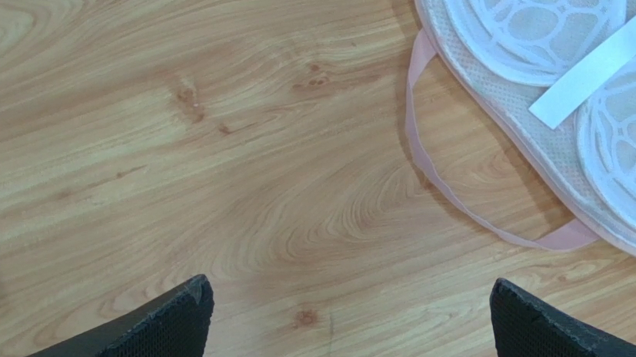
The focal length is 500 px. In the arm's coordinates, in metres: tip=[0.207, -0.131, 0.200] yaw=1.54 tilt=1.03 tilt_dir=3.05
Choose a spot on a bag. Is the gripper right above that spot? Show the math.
Bag: pixel (620, 107)
Spot straight below the gripper: (324, 295)
Offset right in the picture ≈ 0.216 m
Offset up in the picture ≈ 0.140 m
Picture right, in the arm's axes = (cos(yaw), sin(yaw)) = (cos(1.54), sin(1.54)) = (0.031, 1.000)
Picture up, in the arm's axes = (-sin(yaw), cos(yaw)) = (-1.000, 0.031)
Move = offset right × picture right + offset up × picture up = 0.216 × (0.031, 1.000) + 0.140 × (-1.000, 0.031) = (-0.133, 0.220) m
New position = tip + move = (0.207, -0.131) + (-0.133, 0.220) = (0.074, 0.089) m
Distance to move = √((-0.133)² + 0.220²) = 0.257 m
Lined up (within 0.02 m)? 0.257 ≥ 0.02, so no
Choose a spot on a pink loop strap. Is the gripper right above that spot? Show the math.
Pink loop strap: pixel (572, 237)
Spot straight below the gripper: (324, 295)
Offset right in the picture ≈ 0.180 m
Offset up in the picture ≈ 0.044 m
Picture right, in the arm's axes = (cos(yaw), sin(yaw)) = (cos(1.54), sin(1.54)) = (0.031, 1.000)
Picture up, in the arm's axes = (-sin(yaw), cos(yaw)) = (-1.000, 0.031)
Move = offset right × picture right + offset up × picture up = 0.180 × (0.031, 1.000) + 0.044 × (-1.000, 0.031) = (-0.038, 0.181) m
New position = tip + move = (0.207, -0.131) + (-0.038, 0.181) = (0.169, 0.050) m
Distance to move = √((-0.038)² + 0.181²) = 0.185 m
Lined up (within 0.02 m)? 0.185 ≥ 0.02, so no
